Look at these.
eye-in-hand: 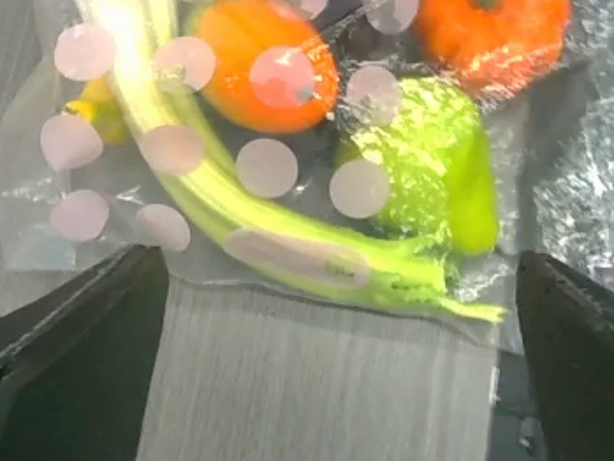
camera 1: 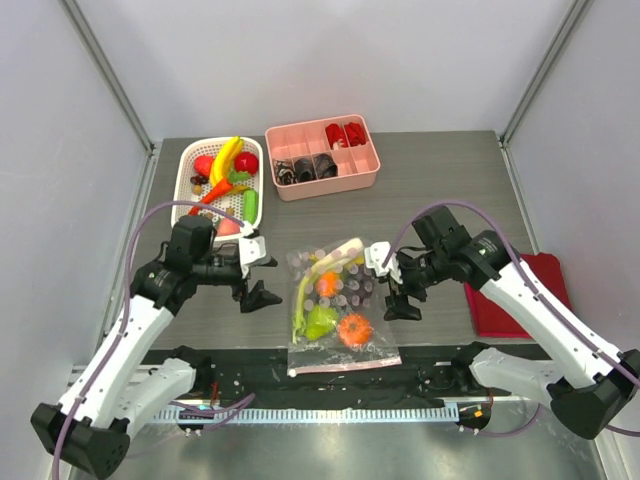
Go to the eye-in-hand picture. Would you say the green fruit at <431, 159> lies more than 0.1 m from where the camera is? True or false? true
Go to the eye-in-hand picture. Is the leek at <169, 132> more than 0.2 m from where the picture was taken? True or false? true
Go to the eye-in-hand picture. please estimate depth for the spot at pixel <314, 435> about 0.344 m
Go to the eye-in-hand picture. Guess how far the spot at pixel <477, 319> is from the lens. about 0.351 m
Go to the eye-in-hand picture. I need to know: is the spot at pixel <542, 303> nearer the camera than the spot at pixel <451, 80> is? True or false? true
